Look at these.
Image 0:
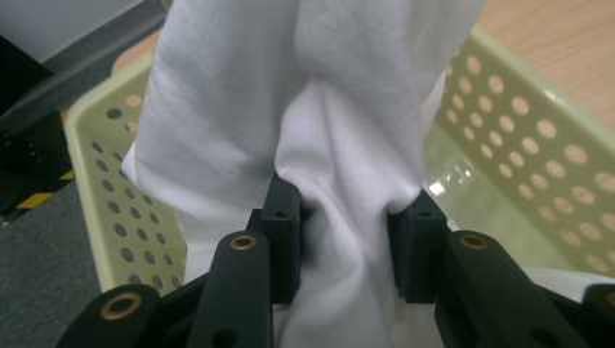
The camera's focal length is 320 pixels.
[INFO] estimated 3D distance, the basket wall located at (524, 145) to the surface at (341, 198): 4.7 in
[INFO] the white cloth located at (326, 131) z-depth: 3.3 in
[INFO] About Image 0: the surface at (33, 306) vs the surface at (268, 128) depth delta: 33.4 in
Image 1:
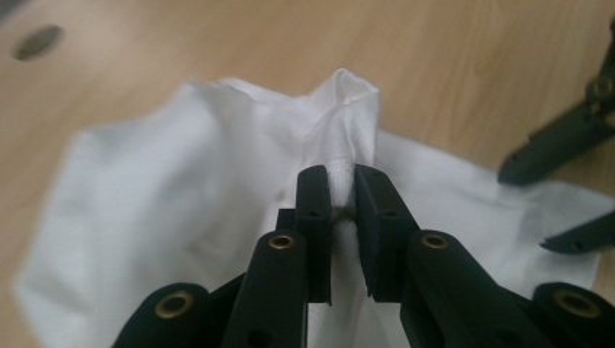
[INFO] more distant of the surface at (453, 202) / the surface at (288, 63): The surface at (288, 63)
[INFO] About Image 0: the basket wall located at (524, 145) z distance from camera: 6.0 in
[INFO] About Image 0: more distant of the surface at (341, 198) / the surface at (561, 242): The surface at (561, 242)
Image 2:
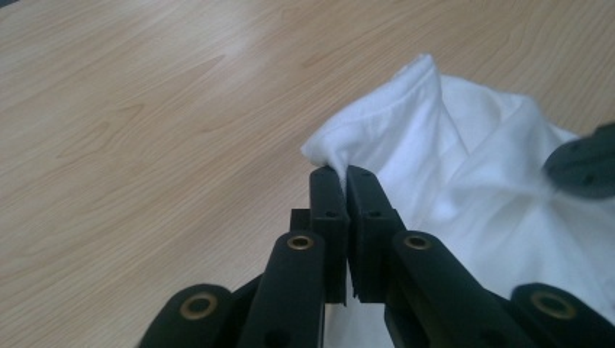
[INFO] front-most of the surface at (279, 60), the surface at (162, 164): The surface at (162, 164)
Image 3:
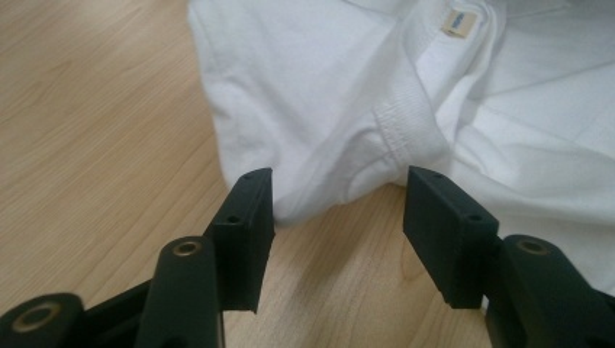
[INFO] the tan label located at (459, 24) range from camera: 6.7 in
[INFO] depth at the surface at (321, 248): 5.8 in
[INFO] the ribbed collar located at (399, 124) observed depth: 4.0 in
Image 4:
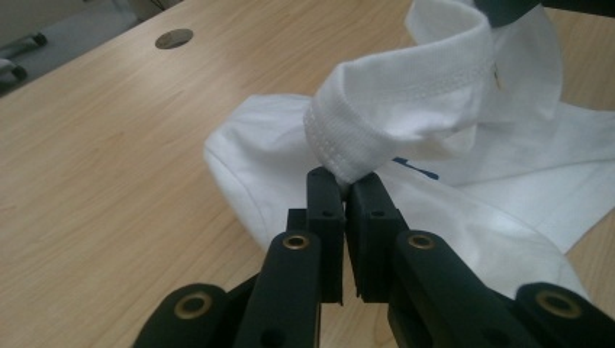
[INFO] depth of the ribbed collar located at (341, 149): 4.0 in
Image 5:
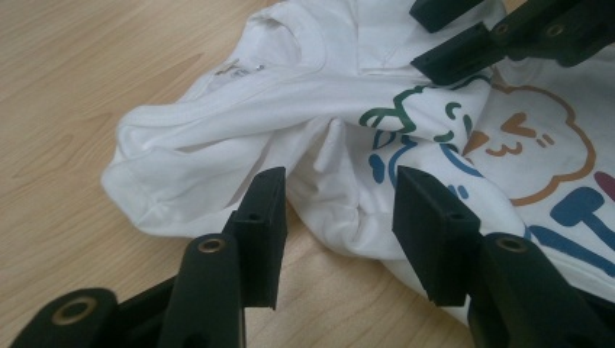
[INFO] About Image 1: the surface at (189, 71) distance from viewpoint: 9.8 in
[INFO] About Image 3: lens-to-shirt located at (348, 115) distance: 4.5 in
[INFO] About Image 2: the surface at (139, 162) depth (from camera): 7.8 in
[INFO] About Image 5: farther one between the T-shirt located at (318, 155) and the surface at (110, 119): The surface at (110, 119)
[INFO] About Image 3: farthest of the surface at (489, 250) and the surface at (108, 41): The surface at (108, 41)
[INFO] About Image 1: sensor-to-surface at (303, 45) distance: 9.3 in
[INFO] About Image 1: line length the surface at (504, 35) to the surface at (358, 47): 3.7 in
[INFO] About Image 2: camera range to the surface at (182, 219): 7.0 in
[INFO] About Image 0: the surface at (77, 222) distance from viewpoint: 39.7 in
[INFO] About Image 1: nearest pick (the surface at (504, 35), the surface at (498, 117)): The surface at (498, 117)
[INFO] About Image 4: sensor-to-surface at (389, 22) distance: 14.2 in
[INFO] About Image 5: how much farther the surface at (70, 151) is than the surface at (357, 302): 1.7 in
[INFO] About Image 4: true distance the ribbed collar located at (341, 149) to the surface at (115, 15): 91.4 in
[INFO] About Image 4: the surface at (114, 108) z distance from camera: 12.6 in
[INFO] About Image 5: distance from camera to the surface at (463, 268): 2.9 in
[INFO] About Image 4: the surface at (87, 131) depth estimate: 11.9 in
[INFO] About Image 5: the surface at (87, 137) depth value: 7.5 in
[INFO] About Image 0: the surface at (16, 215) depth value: 42.6 in
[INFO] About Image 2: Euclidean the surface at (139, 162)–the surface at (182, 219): 2.0 in
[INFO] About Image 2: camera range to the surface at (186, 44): 10.0 in
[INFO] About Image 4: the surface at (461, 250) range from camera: 6.9 in
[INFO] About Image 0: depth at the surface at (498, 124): 6.4 in
